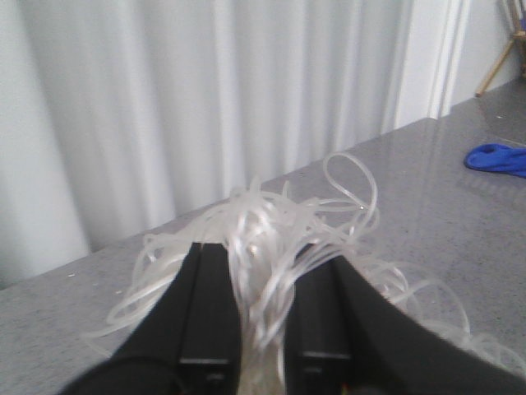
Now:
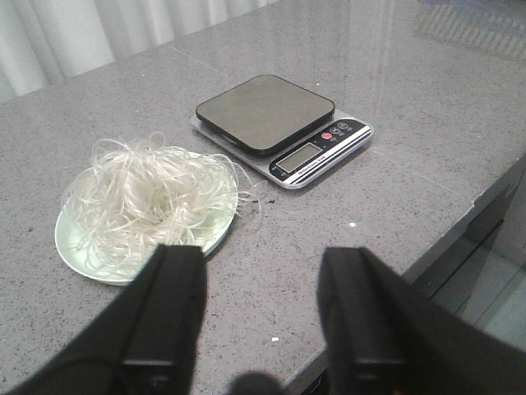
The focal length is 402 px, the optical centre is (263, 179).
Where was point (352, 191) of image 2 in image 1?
out of view
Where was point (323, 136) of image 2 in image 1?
out of view
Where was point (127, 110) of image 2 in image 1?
hidden
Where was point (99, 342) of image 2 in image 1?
on the gripper
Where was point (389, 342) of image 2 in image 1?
on the gripper
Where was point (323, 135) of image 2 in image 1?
out of view
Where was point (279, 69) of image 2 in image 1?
hidden
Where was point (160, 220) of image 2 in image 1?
out of view
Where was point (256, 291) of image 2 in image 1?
out of view
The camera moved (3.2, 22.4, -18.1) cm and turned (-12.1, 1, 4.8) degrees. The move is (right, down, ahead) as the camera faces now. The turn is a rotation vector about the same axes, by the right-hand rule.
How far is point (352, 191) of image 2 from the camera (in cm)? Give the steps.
In image 1: out of view, so can't triangulate
Estimated depth ≈ 43.3 cm
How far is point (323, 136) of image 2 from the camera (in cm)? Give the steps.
In image 1: out of view, so can't triangulate
Estimated depth ≈ 47.5 cm
